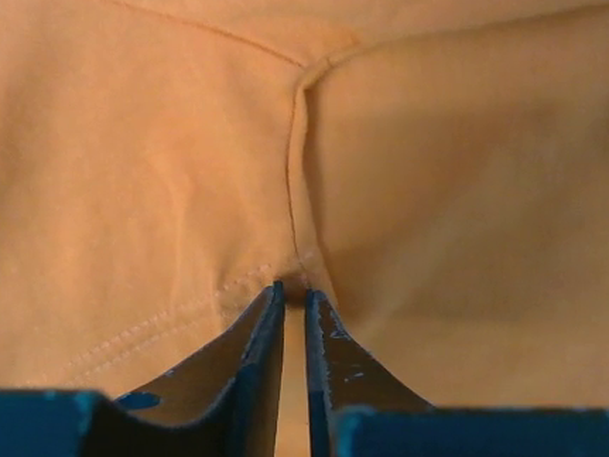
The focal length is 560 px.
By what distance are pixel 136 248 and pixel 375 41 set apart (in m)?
0.09

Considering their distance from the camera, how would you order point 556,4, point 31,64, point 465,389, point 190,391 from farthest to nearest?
point 465,389 > point 31,64 > point 556,4 > point 190,391

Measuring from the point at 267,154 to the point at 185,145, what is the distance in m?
0.02

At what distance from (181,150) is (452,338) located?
9.1cm

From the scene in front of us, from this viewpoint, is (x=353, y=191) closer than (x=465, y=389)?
Yes

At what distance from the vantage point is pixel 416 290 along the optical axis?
0.497 ft

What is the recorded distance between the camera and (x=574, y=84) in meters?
0.12

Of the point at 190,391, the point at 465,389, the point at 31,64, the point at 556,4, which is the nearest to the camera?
the point at 190,391

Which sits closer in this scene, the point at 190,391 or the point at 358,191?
the point at 190,391

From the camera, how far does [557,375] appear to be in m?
0.16

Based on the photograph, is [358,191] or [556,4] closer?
[556,4]

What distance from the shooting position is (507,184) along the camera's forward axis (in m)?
0.14

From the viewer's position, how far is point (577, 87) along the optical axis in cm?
12.4

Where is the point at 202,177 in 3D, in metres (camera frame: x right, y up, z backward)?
(-0.026, 0.013, -0.144)

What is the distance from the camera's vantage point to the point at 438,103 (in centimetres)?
12.7

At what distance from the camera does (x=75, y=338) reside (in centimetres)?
17.3

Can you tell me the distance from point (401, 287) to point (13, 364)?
5.00 inches

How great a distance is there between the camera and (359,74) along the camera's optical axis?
4.97 inches

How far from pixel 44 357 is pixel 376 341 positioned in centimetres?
10.6

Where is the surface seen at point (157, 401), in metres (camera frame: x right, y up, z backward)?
(-0.020, -0.023, -0.074)

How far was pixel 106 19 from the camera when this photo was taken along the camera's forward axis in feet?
0.43

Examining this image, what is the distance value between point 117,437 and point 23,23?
0.12m

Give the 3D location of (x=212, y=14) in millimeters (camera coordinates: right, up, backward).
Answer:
(-20, 48, -124)
